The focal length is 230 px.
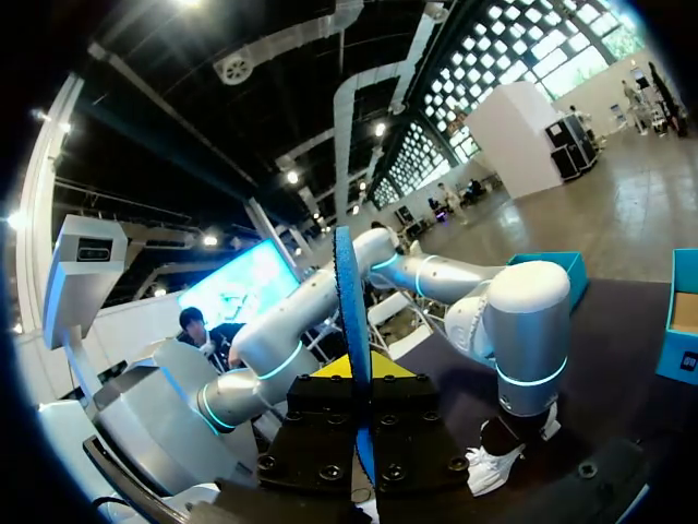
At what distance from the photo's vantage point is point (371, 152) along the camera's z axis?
740.8cm

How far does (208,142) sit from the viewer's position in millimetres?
3614

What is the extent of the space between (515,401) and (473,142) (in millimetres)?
7378

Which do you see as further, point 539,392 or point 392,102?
point 392,102

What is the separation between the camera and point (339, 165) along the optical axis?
684.0cm

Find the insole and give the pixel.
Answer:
(356, 328)

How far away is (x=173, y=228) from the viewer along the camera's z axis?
433.5cm

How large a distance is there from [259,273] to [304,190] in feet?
20.08

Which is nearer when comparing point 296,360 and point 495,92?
point 296,360

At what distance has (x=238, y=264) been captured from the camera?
5.782 ft

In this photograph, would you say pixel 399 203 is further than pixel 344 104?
Yes

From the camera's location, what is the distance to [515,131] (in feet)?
12.35

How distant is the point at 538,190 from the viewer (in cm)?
418.8

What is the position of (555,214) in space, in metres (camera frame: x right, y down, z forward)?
(3.223, -0.909, 2.801)

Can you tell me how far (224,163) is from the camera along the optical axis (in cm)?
446.1

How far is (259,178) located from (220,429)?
268.99 inches

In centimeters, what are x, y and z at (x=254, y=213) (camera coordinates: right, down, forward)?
(-315.4, -158.0, 594.3)

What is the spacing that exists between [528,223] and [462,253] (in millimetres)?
1483
